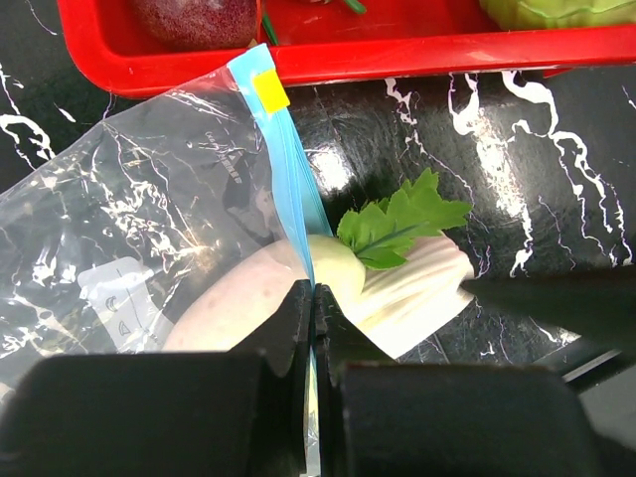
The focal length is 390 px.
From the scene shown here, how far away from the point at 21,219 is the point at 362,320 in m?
0.206

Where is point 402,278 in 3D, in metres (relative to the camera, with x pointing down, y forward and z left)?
(0.019, 0.206, -0.044)

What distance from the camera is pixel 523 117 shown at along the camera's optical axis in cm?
24.1

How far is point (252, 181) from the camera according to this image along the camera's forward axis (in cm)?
23.5

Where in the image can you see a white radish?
(234, 303)

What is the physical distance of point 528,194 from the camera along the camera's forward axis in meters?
0.252

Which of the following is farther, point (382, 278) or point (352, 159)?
point (352, 159)

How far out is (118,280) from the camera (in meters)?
0.237

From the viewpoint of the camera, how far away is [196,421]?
3.3 centimetres

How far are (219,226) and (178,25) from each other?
11.4 centimetres

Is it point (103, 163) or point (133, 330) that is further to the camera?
point (133, 330)

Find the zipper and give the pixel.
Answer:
[290,174]

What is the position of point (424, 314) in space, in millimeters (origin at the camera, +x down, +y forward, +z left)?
(39, 210, -57)

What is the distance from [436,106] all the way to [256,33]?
0.119m

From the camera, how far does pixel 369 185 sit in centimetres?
24.0

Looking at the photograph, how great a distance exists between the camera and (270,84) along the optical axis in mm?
143

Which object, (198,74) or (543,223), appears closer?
(198,74)

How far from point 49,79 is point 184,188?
9.1 centimetres

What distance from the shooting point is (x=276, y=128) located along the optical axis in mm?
148
